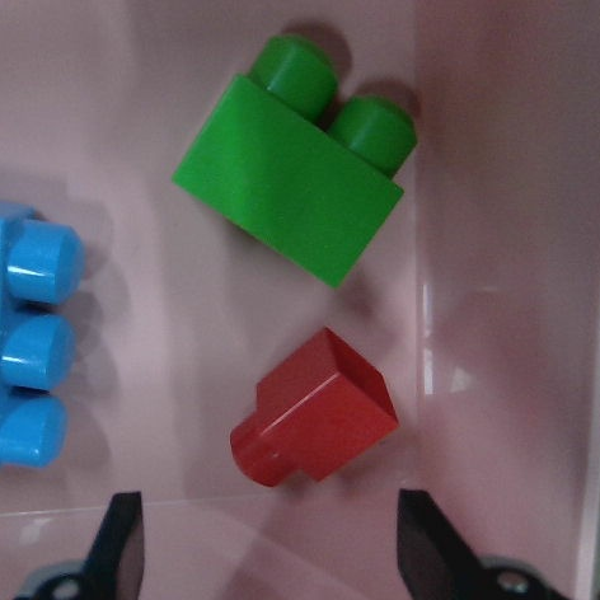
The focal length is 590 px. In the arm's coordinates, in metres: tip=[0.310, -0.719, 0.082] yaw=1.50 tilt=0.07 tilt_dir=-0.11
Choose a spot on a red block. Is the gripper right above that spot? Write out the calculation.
Red block: pixel (326, 407)
Spot straight below the gripper: (259, 445)
Offset right in the image ≈ 0.022 m
Offset up in the image ≈ 0.016 m
Image right, in the arm's axes = (cos(yaw), sin(yaw)) = (cos(1.50), sin(1.50)) = (0.071, 0.997)
Image up, in the arm's axes = (-sin(yaw), cos(yaw)) = (-0.997, 0.071)
Move = offset right × image right + offset up × image up = 0.022 × (0.071, 0.997) + 0.016 × (-0.997, 0.071) = (-0.014, 0.023) m
Target = tip + move = (0.310, -0.719) + (-0.014, 0.023) = (0.296, -0.696) m
Distance to move = √((-0.014)² + 0.023²) = 0.027 m
Lined up (within 0.02 m)? 0.027 ≥ 0.02, so no
